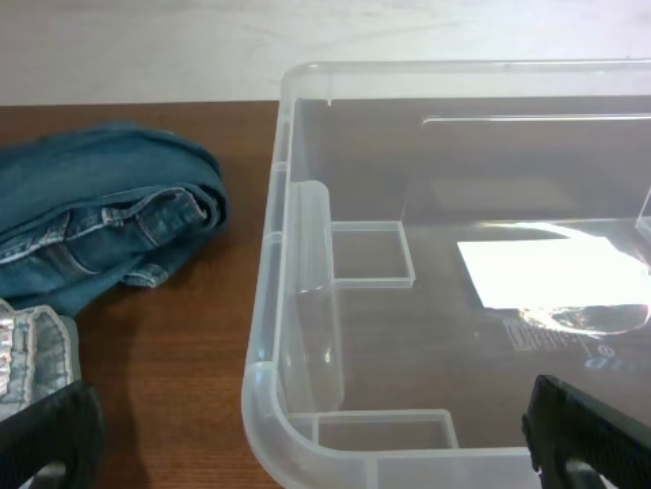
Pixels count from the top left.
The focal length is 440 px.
Tell me how much more distant the point at (524, 222) is than the point at (236, 341). Measure in cm.
Answer:
9.3 centimetres
Could you estimate how far the point at (30, 154) is from the camera in cm?
Answer:
36.7 centimetres
How much distance separates the camera from the point at (615, 215) in cm?
Answer:
38.3 centimetres
What depth does the camera see the point at (248, 270) at in cm?
Answer:
34.3 centimetres
Which one's nearer, the point at (434, 294) or the point at (239, 181)?
Answer:
the point at (434, 294)
Distance of the point at (239, 181) relative to the point at (236, 341) in cm?
Answer:
19.8 centimetres
